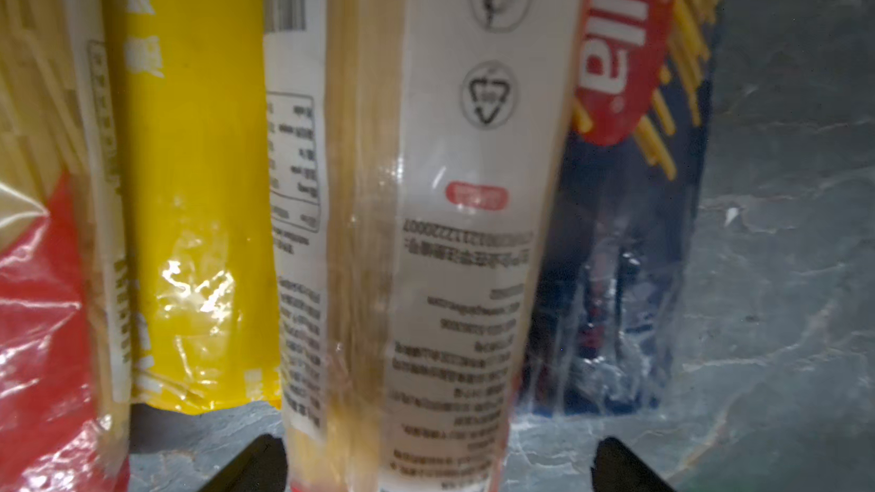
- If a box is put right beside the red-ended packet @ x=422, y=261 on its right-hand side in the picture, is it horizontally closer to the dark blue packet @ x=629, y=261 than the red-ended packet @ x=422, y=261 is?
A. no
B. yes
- B.
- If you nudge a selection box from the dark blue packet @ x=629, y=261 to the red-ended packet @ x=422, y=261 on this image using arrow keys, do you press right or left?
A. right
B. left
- B.
